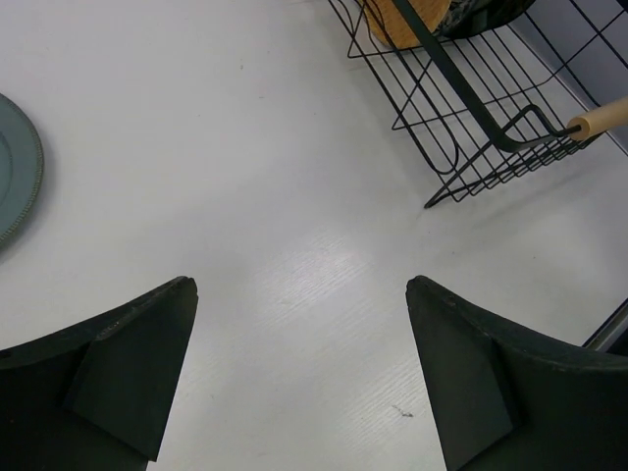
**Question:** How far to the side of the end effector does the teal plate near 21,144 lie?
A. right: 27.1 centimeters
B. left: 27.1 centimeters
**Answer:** B. left: 27.1 centimeters

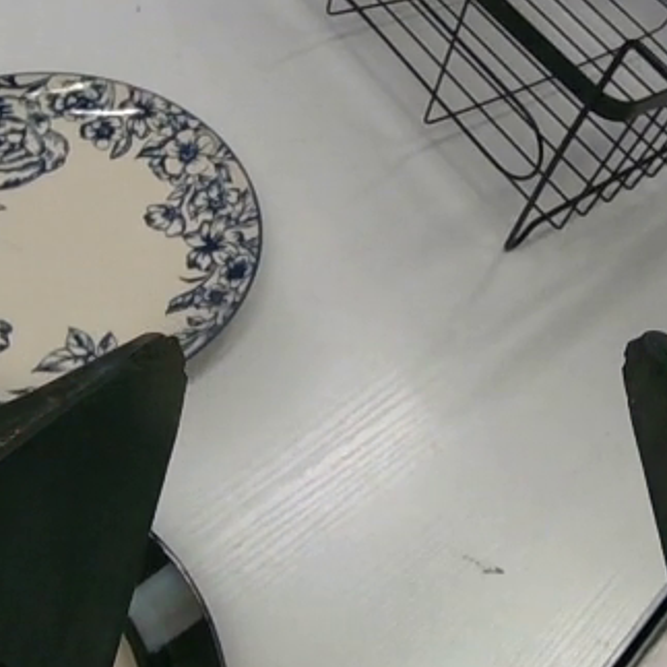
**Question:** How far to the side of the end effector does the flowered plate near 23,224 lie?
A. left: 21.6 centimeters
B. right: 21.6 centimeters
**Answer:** A. left: 21.6 centimeters

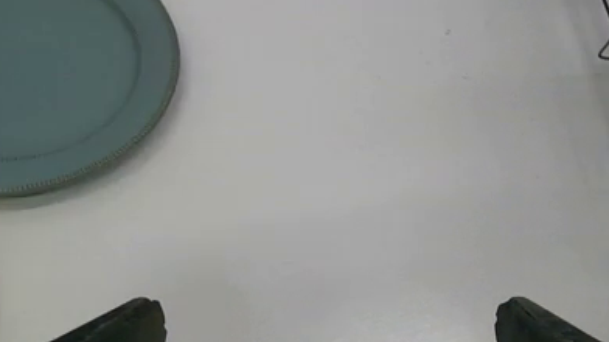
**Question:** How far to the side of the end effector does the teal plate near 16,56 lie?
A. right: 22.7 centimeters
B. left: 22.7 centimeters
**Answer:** B. left: 22.7 centimeters

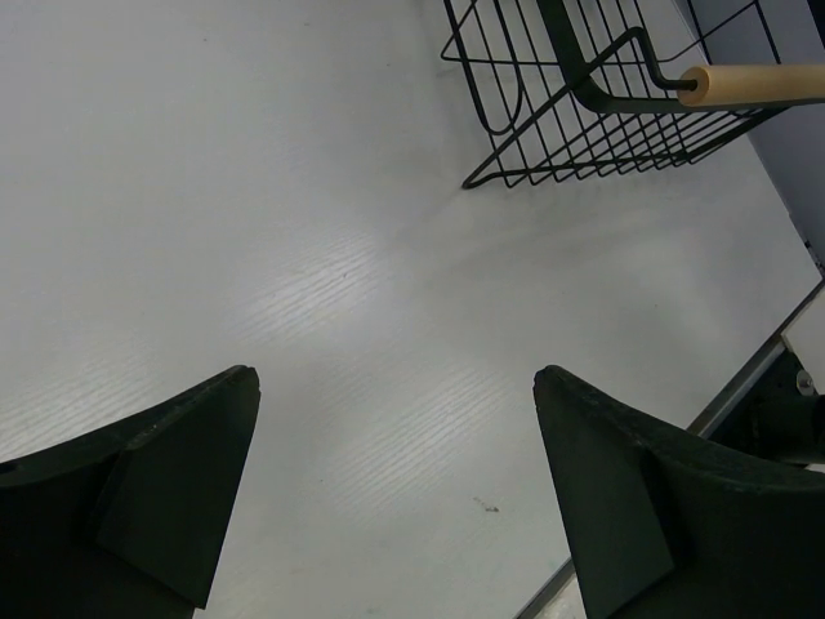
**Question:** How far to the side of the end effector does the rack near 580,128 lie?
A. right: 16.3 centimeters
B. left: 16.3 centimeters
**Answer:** A. right: 16.3 centimeters

